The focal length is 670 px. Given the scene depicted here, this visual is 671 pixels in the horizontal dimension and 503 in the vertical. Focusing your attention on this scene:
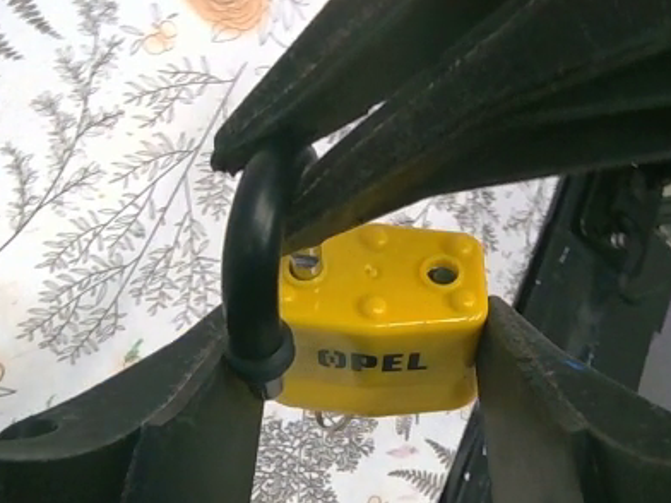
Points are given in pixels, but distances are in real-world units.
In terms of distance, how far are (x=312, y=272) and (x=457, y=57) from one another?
5.7 centimetres

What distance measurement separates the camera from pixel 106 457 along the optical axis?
6.3 centimetres

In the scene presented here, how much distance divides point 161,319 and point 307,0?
0.176 meters

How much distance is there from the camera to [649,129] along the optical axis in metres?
0.114

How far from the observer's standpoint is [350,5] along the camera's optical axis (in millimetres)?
86

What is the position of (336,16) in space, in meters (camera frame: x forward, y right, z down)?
(0.087, 0.000, -0.031)

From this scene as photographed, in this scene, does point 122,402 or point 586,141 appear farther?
point 586,141

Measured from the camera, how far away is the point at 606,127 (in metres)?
0.113

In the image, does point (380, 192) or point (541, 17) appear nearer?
point (541, 17)

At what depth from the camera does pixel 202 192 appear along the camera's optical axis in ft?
1.005

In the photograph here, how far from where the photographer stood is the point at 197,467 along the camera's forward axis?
0.297ft

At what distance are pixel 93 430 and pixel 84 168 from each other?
0.737 ft

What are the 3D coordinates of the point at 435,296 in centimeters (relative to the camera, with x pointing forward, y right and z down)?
(12.4, 1.9, 0.8)

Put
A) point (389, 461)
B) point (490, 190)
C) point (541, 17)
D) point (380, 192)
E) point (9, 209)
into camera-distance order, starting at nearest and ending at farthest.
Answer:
point (541, 17), point (380, 192), point (9, 209), point (389, 461), point (490, 190)

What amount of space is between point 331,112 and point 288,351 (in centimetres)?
3.9

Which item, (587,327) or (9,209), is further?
(587,327)

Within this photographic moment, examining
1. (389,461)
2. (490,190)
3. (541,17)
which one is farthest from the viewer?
(490,190)

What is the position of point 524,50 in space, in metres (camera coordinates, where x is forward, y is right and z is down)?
(0.075, 0.022, -0.023)

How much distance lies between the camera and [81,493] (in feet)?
0.186

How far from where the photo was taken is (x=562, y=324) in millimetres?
420

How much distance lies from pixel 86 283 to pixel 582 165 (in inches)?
8.63

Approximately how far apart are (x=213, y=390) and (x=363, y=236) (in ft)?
0.151

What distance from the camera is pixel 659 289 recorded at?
47.3 centimetres
